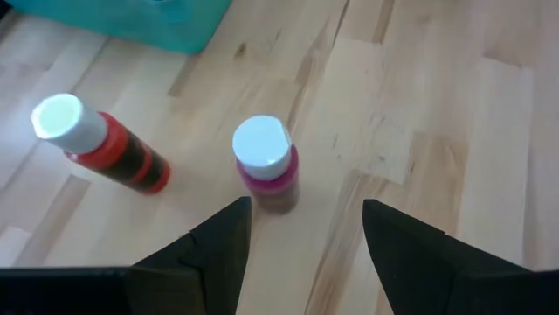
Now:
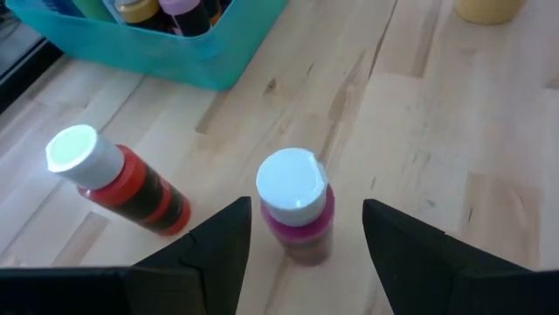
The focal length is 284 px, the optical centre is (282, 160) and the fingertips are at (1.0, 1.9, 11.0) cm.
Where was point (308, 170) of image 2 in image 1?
[277, 135]
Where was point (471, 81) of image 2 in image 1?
[424, 48]
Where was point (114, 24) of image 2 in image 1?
out of view
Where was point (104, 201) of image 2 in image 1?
[91, 165]
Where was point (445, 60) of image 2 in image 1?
[403, 27]
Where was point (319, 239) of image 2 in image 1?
[286, 190]
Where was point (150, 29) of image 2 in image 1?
out of view
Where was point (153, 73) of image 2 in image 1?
[118, 34]
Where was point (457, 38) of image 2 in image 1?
[415, 5]
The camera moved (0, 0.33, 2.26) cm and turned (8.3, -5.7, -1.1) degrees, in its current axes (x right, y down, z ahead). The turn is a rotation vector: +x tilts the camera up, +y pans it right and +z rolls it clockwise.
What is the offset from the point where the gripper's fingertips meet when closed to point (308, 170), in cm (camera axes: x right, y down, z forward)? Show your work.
In image 1: (277, 135)
Lens distortion: small
Corrected for the turn = (277, 135) rotated by (-8.3, 5.7, 1.1) degrees = (305, 176)
Parallax in y = 176 − 170 = 6 px, too small to triangulate
Depth ≈ 10.7 cm
Right of the camera = (x − centre x) × depth / focal length = (308 − 282) × 10.7 / 284 = 1.0 cm
Down from the camera = (y − centre y) × depth / focal length = (170 − 160) × 10.7 / 284 = 0.4 cm
Offset = (right, down, depth) − fingertips = (1.0, 0.4, 10.7) − (1.0, 1.9, 11.0) = (0.0, -1.5, -0.3) cm
Between the fingers? maybe
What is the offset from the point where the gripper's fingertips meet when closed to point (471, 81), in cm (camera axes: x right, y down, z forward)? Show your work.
In image 1: (424, 48)
Lens distortion: small, but there's too little parallax to triangulate reliably
Depth ≈ 23.5 cm
Right of the camera ≈ 15.9 cm
Down from the camera ≈ -6.6 cm
Offset = (right, down, depth) − fingertips = (15.9, -6.6, 23.5) − (1.0, 1.9, 11.0) = (14.9, -8.5, 12.5) cm
Between the fingers? no
